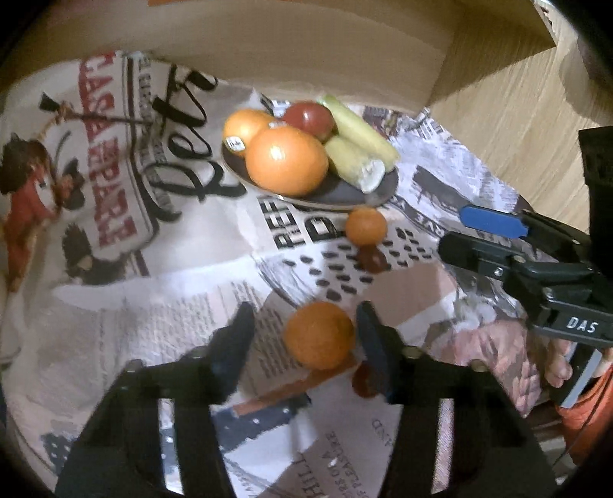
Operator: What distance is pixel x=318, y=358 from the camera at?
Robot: 4.1 inches
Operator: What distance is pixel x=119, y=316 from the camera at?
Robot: 4.4 inches
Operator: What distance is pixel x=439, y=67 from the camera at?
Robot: 12.5 inches
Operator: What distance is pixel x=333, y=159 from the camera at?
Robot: 8.6 inches
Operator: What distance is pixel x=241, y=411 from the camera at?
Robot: 3.8 inches
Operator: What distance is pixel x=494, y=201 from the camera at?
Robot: 12.0 inches
